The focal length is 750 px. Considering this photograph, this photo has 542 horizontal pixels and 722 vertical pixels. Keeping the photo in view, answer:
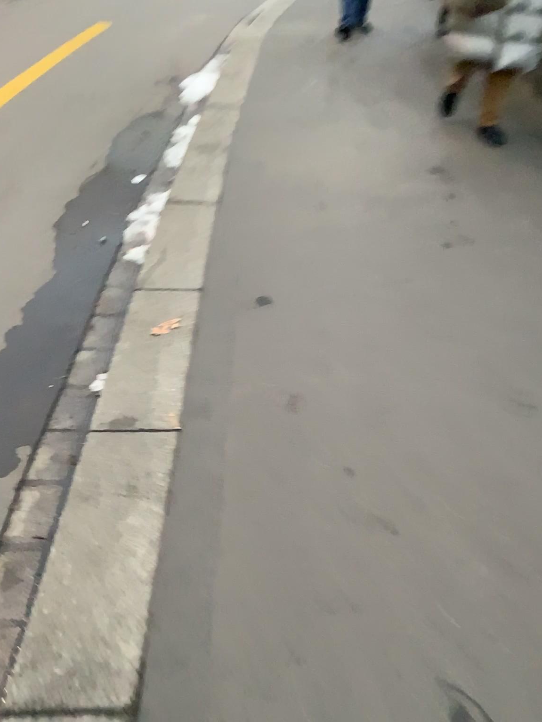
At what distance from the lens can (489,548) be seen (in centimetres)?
167

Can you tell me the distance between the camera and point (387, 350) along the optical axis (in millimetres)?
2354

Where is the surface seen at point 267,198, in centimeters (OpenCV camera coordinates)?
(-1, -74, 340)

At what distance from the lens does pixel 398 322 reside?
250cm

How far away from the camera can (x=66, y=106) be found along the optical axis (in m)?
4.98

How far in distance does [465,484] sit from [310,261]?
50.5 inches

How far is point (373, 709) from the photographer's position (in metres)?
1.36

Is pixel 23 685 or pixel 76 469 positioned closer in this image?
pixel 23 685

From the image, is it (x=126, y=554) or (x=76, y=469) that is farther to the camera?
(x=76, y=469)

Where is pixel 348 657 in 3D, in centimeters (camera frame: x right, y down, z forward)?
(15, 57, 145)

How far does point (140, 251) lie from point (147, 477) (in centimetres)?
147

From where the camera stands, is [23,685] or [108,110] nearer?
[23,685]

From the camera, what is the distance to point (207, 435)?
2.02 metres

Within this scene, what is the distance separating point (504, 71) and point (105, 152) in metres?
2.24

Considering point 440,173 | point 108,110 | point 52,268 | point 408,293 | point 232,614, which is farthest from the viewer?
point 108,110

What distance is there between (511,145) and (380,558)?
3.07 metres

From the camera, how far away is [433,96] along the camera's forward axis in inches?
192

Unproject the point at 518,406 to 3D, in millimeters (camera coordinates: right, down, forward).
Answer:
(701, 130, 2094)

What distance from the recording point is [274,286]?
8.89 feet

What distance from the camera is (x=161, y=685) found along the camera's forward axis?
1408 millimetres

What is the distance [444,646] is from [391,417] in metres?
0.73

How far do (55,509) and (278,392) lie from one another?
0.68 m

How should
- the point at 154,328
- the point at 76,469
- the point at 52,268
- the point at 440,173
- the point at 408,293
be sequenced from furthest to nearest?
the point at 440,173, the point at 52,268, the point at 408,293, the point at 154,328, the point at 76,469
